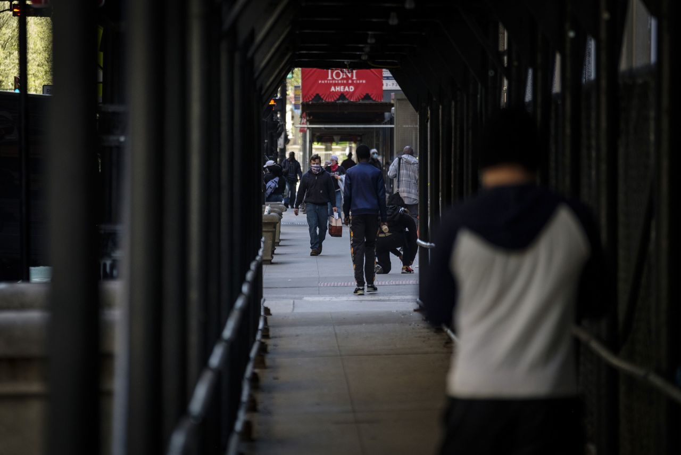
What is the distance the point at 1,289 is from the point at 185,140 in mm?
2817

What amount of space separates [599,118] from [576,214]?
3187 millimetres

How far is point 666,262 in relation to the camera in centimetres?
726

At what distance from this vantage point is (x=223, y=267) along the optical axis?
1091 centimetres

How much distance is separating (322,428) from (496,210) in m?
6.37

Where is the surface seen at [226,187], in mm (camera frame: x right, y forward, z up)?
(-636, 11062, 222)

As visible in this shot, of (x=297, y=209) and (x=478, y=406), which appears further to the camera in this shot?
(x=297, y=209)

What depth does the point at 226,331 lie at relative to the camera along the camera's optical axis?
32.8 feet

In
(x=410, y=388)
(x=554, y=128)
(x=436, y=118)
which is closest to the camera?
(x=554, y=128)

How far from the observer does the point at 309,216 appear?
3578 cm

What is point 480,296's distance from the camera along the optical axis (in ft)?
19.0

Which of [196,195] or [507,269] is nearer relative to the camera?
[507,269]

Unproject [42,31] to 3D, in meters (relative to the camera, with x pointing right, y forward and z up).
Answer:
(-7.34, 48.75, 4.83)

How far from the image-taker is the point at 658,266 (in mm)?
7371

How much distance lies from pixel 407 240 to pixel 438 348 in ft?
34.5

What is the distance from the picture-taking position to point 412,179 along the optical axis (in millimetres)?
32719

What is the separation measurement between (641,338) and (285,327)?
453 inches

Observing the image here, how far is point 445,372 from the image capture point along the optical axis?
1539cm

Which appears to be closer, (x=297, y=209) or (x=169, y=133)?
(x=169, y=133)

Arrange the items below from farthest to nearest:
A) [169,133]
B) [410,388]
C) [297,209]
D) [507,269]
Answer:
[297,209], [410,388], [169,133], [507,269]

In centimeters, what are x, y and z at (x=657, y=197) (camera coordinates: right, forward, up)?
(118, 737, 11)

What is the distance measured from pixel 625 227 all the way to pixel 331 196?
2707 centimetres

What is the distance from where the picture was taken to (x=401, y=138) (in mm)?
50500
